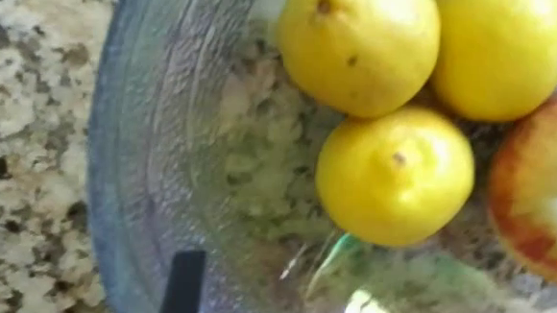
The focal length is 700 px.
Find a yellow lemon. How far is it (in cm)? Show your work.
Pixel: (394, 169)
Edges: (318, 195), (473, 160)
Span in pixels = √((473 − 318)² + (195 − 160)²) = 159 px
Real span ≈ 6.4 cm
Distance = focal length × real span ÷ span in pixels = 700 × 6.4 ÷ 159 = 28.2 cm
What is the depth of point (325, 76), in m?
0.25
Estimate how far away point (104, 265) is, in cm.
23.0
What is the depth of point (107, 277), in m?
0.23
